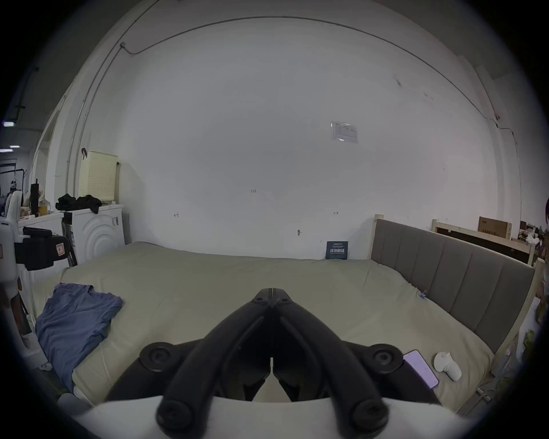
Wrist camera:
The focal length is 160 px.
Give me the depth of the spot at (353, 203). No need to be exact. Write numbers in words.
one hundred thirteen centimetres

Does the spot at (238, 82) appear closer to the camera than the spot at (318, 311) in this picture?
no

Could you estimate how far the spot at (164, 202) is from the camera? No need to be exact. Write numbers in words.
one hundred fifteen centimetres

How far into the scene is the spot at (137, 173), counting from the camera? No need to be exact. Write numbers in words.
one hundred twelve centimetres

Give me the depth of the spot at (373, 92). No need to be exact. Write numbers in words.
ninety-nine centimetres

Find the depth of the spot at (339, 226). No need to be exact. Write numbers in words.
one hundred sixteen centimetres

